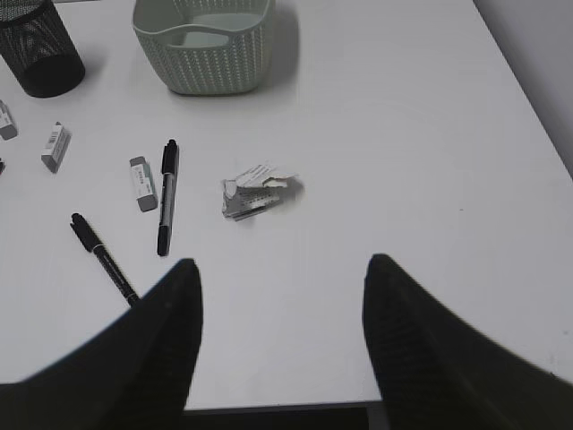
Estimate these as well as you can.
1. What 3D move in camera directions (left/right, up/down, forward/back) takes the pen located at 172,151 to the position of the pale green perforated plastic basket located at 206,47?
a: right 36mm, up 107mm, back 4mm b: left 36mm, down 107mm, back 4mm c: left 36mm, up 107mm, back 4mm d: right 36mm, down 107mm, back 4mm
a
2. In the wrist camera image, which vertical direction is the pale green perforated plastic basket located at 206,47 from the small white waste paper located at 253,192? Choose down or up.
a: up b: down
a
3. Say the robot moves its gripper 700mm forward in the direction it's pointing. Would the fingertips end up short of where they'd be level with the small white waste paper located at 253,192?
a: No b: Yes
a
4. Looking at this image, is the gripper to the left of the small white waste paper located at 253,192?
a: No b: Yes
a
